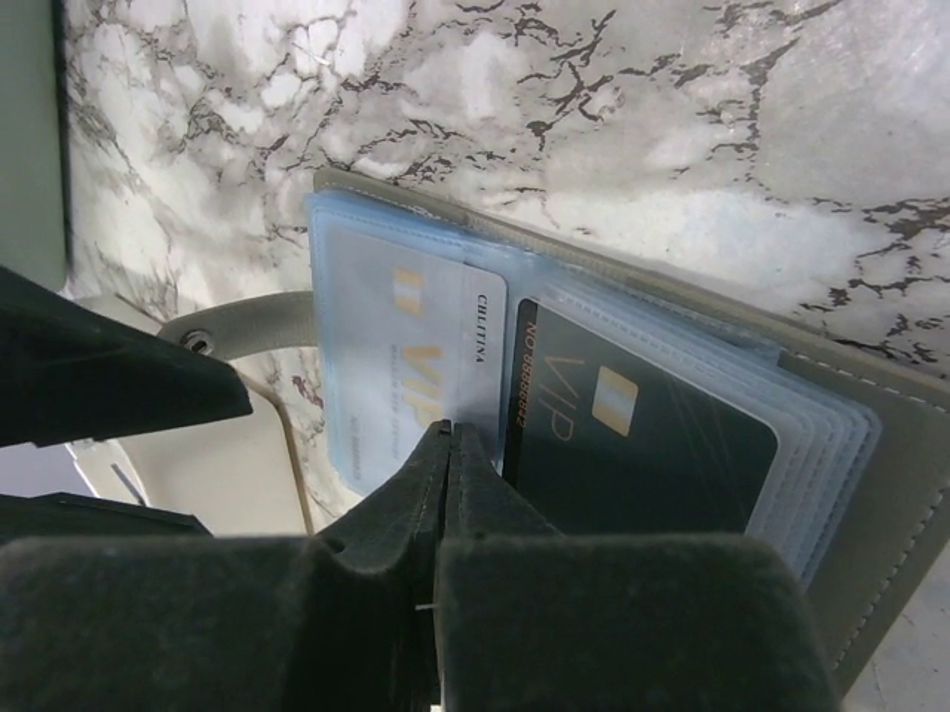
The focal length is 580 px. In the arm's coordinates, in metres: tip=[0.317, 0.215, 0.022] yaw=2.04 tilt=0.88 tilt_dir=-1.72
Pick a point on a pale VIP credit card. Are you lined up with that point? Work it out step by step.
Pale VIP credit card: pixel (413, 325)
Spot straight below the gripper: (485, 421)
Offset right in the picture ≈ -0.012 m
Offset up in the picture ≈ 0.027 m
Picture right, in the arm's axes = (cos(yaw), sin(yaw)) = (cos(2.04), sin(2.04)) = (-0.452, 0.892)
Picture up, in the arm's axes = (-sin(yaw), cos(yaw)) = (-0.892, -0.452)
Move = offset right × picture right + offset up × picture up = -0.012 × (-0.452, 0.892) + 0.027 × (-0.892, -0.452) = (-0.019, -0.023) m
Target = tip + move = (0.317, 0.215) + (-0.019, -0.023) = (0.298, 0.192) m
Distance to move = √((-0.019)² + (-0.023)²) = 0.030 m
Lined up (within 0.02 m)? 0.030 ≥ 0.02, so no
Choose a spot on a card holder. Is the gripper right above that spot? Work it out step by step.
Card holder: pixel (888, 519)
Spot straight below the gripper: (485, 421)
Offset right in the picture ≈ 0.090 m
Offset up in the picture ≈ 0.020 m, ignoring height (the point only appears below the landing spot because of the viewpoint)
Picture right, in the arm's axes = (cos(yaw), sin(yaw)) = (cos(2.04), sin(2.04)) = (-0.452, 0.892)
Picture up, in the arm's axes = (-sin(yaw), cos(yaw)) = (-0.892, -0.452)
Move = offset right × picture right + offset up × picture up = 0.090 × (-0.452, 0.892) + 0.020 × (-0.892, -0.452) = (-0.059, 0.071) m
Target = tip + move = (0.317, 0.215) + (-0.059, 0.071) = (0.258, 0.286) m
Distance to move = √((-0.059)² + 0.071²) = 0.092 m
Lined up (within 0.02 m)? 0.092 ≥ 0.02, so no
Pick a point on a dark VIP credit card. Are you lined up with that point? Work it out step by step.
Dark VIP credit card: pixel (618, 445)
Spot straight below the gripper: (485, 421)
Offset right in the picture ≈ 0.050 m
Offset up in the picture ≈ 0.021 m, ignoring height (the point only appears below the landing spot because of the viewpoint)
Picture right, in the arm's axes = (cos(yaw), sin(yaw)) = (cos(2.04), sin(2.04)) = (-0.452, 0.892)
Picture up, in the arm's axes = (-sin(yaw), cos(yaw)) = (-0.892, -0.452)
Move = offset right × picture right + offset up × picture up = 0.050 × (-0.452, 0.892) + 0.021 × (-0.892, -0.452) = (-0.041, 0.035) m
Target = tip + move = (0.317, 0.215) + (-0.041, 0.035) = (0.276, 0.250) m
Distance to move = √((-0.041)² + 0.035²) = 0.054 m
Lined up (within 0.02 m)? 0.054 ≥ 0.02, so no
